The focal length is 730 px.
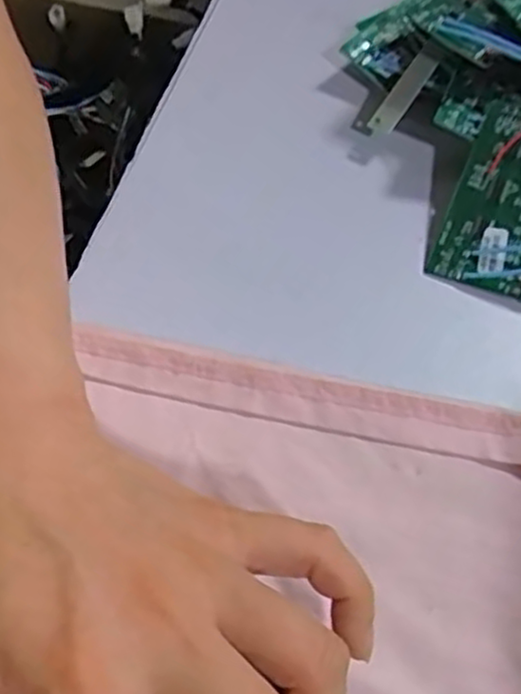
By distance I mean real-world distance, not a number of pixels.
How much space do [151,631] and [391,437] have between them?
0.468 feet

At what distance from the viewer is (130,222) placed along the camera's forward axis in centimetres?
70.4

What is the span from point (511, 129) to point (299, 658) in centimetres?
25.1

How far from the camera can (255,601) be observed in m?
0.19

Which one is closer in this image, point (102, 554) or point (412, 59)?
point (102, 554)

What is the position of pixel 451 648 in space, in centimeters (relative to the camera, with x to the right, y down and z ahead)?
(6.5, 10.2, 24.1)

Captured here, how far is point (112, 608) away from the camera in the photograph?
0.561ft

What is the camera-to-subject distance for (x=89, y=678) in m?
0.16

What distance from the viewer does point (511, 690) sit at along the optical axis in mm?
235

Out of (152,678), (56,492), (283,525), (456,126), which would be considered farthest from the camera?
(456,126)

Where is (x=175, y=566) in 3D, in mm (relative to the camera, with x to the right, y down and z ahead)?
(-23, 59, 187)

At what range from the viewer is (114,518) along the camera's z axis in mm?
194

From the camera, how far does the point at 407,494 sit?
27.3 centimetres

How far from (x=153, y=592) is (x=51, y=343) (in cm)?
9.2

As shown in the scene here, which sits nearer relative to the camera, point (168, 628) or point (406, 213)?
point (168, 628)

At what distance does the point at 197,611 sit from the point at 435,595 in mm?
107

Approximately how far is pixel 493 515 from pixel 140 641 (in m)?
0.15

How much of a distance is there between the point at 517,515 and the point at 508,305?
0.310 feet

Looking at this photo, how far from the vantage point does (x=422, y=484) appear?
27.6 cm

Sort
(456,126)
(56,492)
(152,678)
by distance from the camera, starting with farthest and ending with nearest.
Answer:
(456,126) > (56,492) > (152,678)

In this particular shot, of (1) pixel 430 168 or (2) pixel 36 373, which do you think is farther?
(1) pixel 430 168

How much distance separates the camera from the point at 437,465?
11.07 inches

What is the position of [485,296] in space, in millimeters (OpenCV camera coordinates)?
(94, -20, 325)
